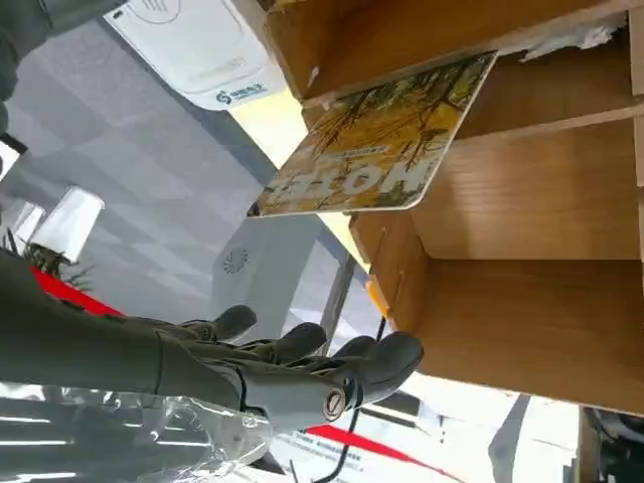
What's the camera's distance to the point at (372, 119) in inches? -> 4.9 inches
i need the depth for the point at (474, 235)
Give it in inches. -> 8.5 inches
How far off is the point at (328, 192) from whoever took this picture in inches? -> 4.2 inches
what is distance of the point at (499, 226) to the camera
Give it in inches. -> 8.1 inches
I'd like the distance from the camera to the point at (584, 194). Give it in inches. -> 7.0 inches
